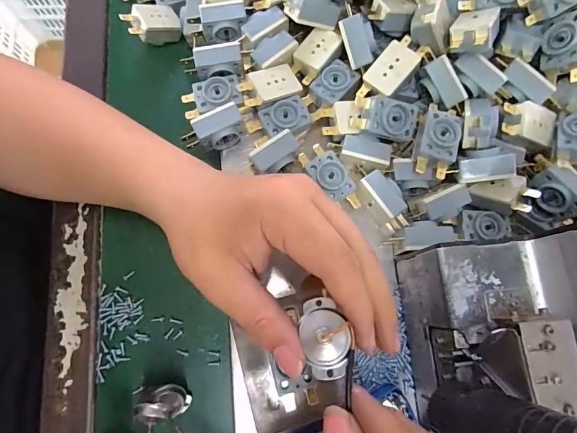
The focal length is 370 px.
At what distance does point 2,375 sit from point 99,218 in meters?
0.126

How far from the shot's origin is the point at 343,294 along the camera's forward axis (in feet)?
0.540

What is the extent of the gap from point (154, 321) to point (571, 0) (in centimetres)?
37.8

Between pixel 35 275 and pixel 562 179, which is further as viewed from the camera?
pixel 35 275

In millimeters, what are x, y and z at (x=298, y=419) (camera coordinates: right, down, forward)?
(6, 127, 233)

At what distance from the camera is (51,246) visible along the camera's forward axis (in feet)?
0.969

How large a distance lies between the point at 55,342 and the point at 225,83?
0.774ft

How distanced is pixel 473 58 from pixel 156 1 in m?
0.279

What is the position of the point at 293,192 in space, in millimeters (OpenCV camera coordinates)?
(2, -11, 174)

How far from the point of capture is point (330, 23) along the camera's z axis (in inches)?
11.74

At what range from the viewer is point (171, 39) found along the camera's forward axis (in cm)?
33.9

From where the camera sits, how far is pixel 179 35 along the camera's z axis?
13.31 inches

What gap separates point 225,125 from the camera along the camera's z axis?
27.8 cm

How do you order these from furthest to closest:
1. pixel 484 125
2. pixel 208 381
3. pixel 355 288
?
1. pixel 208 381
2. pixel 484 125
3. pixel 355 288

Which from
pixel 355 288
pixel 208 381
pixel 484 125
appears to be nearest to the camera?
pixel 355 288

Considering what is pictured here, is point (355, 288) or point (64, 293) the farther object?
point (64, 293)

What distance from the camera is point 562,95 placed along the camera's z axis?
0.274 m

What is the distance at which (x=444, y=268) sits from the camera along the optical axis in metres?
0.207

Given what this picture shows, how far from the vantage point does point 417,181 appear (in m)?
0.278

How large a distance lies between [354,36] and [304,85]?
0.054 meters

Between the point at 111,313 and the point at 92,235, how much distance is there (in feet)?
0.212

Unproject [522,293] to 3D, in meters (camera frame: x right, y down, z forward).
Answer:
(0.129, 0.042, 0.203)
